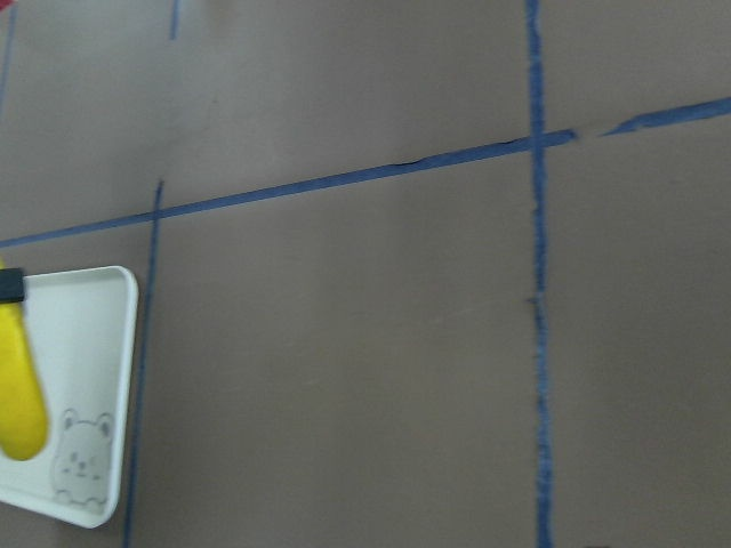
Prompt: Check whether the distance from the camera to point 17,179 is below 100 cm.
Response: Yes

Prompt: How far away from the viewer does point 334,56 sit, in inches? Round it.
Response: 19 in

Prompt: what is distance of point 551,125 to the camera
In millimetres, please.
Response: 361 mm

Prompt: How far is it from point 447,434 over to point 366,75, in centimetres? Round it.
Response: 30 cm

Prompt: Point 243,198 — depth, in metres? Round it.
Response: 0.50 m

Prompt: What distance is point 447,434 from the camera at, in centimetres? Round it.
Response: 37 cm

